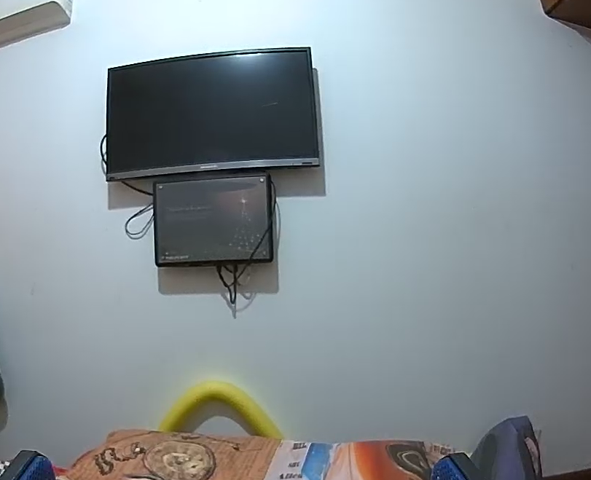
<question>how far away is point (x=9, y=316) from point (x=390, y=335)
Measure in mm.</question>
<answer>I'd say 1434 millimeters.</answer>
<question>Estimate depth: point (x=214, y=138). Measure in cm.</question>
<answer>It's roughly 145.5 centimeters from the lens.</answer>
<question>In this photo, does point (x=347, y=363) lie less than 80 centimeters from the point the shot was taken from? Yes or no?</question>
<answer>no</answer>
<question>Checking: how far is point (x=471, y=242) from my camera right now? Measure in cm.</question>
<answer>Point (x=471, y=242) sits about 152.8 centimeters away.</answer>
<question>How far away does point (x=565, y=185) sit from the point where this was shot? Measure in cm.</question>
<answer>Roughly 154.8 centimeters.</answer>
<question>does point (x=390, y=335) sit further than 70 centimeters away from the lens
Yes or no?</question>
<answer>yes</answer>
